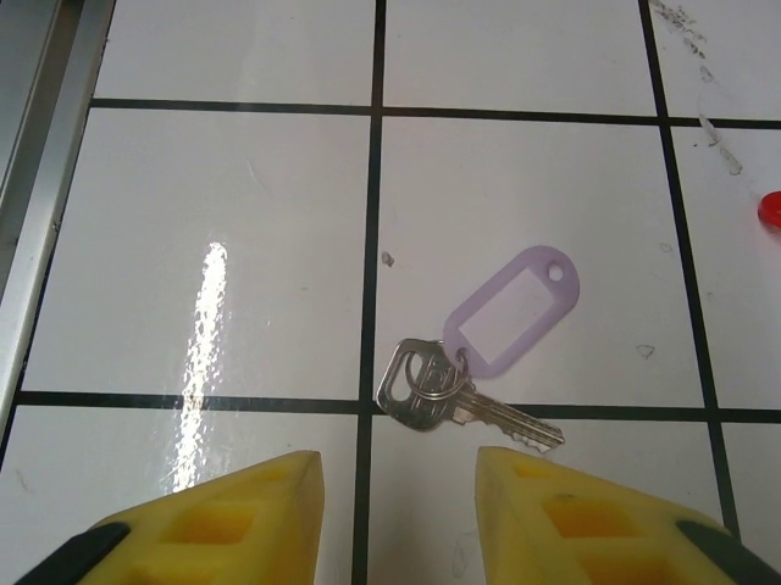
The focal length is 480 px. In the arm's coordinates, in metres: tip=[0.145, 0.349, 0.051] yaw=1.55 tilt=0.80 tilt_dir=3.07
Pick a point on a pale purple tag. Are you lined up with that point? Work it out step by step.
Pale purple tag: at (508, 315)
Where the gripper would land if lowered straight down: (392, 473)
Gap right in the image ≈ 0.036 m
Gap up in the image ≈ 0.045 m
Image right, in the arm's axes = (cos(yaw), sin(yaw)) = (cos(1.55), sin(1.55)) = (0.021, 1.000)
Image up, in the arm's axes = (-sin(yaw), cos(yaw)) = (-1.000, 0.021)
Move = gap right · image right + gap up · image up = 0.036 · (0.021, 1.000) + 0.045 · (-1.000, 0.021) = (-0.044, 0.037) m
New position = tip + move = (0.145, 0.349) + (-0.044, 0.037) = (0.101, 0.386) m
Length of the move = √((-0.044)² + 0.037²) = 0.057 m
Lined up (within 0.02 m)? 0.057 ≥ 0.02, so no
